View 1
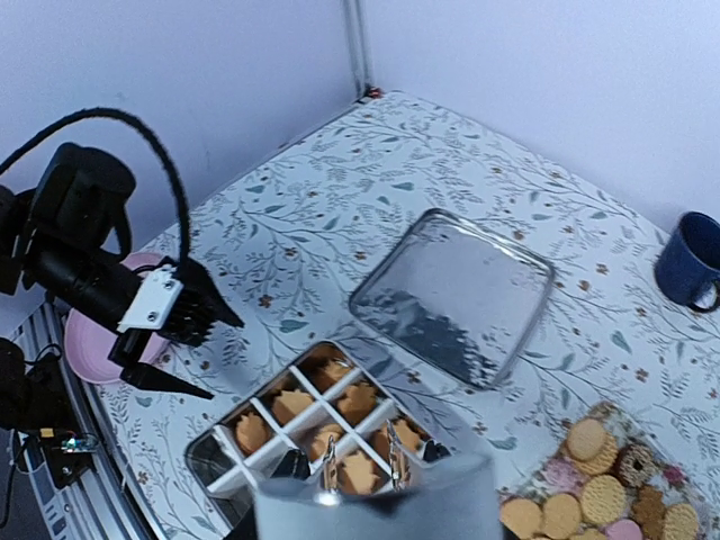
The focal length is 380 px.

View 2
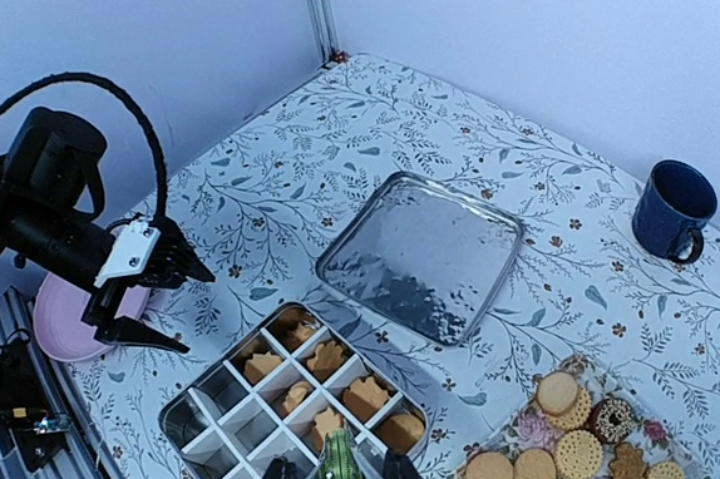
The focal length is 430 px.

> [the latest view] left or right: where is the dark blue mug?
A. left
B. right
B.
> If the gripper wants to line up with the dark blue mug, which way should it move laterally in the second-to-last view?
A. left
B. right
B.
